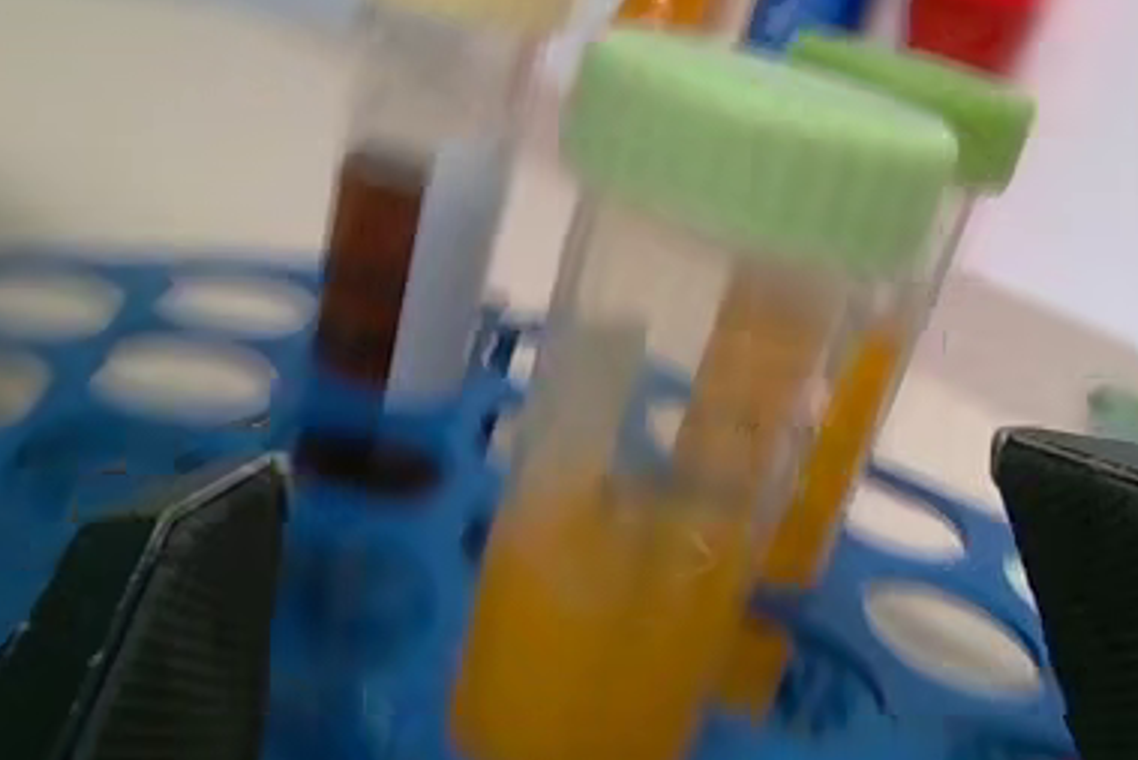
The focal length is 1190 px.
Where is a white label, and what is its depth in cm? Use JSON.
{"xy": [460, 211], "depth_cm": 18.6}
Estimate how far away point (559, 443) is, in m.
0.106
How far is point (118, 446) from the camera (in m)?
0.183
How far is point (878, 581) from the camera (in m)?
0.191
